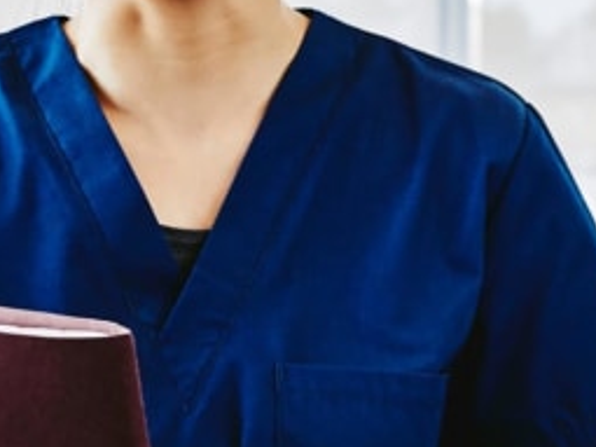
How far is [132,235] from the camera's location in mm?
1090

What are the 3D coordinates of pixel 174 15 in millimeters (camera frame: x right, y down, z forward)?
(-69, -116, 1083)

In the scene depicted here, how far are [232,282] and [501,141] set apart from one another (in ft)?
0.59

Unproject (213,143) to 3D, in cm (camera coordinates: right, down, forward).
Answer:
(-5, -5, 112)

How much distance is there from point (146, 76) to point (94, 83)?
0.12 ft

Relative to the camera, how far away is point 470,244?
1092 millimetres

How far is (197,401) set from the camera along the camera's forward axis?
1038 millimetres

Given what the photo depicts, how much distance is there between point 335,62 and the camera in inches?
45.8

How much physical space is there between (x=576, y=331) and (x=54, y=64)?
1.11ft

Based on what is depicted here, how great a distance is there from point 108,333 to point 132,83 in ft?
1.02

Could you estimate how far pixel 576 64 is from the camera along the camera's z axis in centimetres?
274

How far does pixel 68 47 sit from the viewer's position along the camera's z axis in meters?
1.15

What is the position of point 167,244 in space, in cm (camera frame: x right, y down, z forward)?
(-7, 1, 109)

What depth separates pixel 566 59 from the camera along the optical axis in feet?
8.99

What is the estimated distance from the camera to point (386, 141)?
1.14 m

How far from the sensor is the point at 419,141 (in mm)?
1131

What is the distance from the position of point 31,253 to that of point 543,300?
0.29 meters
